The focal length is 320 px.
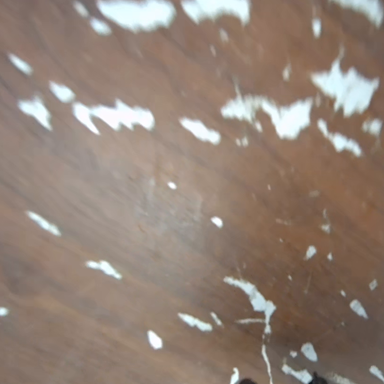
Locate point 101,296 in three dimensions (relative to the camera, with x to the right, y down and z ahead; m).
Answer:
(-0.028, 0.032, 0.113)

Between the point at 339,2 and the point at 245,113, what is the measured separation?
0.034m

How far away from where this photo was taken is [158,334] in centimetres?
11.1

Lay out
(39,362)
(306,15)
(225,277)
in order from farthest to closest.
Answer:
(39,362), (225,277), (306,15)

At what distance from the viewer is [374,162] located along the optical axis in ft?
0.262

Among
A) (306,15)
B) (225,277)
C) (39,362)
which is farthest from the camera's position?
(39,362)

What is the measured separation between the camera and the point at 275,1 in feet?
0.261

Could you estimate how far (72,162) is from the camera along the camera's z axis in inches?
4.12

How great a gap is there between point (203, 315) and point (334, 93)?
0.075 m

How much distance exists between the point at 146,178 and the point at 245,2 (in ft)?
0.168

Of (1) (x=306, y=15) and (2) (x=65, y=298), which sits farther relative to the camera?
(2) (x=65, y=298)

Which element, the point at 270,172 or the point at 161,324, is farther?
the point at 161,324

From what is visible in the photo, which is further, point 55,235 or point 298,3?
point 55,235

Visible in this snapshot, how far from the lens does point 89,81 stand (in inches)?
3.84

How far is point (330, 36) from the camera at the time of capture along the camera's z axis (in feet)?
0.253

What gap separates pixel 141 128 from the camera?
0.317 ft

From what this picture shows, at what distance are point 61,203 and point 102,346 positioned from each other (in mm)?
48

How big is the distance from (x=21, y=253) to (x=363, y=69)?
114 millimetres

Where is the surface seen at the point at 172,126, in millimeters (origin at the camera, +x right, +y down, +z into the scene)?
(-4, -17, 94)

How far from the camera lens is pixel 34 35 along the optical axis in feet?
0.325

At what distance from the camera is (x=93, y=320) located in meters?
0.116

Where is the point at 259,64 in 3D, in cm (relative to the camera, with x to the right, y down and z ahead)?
(1.8, -3.1, 8.4)
